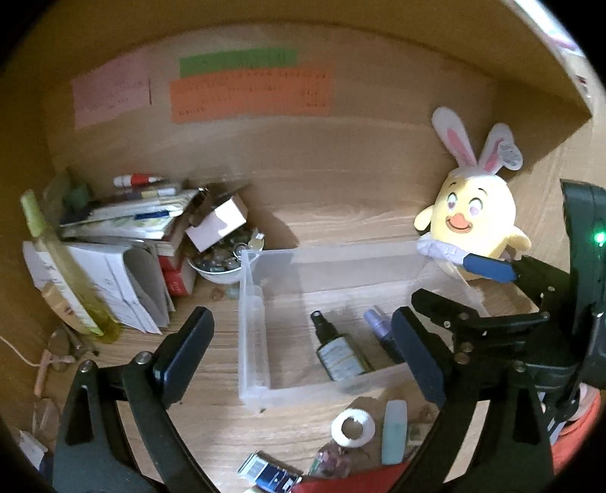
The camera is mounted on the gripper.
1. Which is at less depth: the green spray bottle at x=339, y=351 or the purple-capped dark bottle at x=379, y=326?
green spray bottle
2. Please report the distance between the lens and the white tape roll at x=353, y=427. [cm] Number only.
16.9
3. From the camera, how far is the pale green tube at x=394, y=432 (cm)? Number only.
15.5
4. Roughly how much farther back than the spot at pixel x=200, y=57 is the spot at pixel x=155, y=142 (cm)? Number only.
5.4
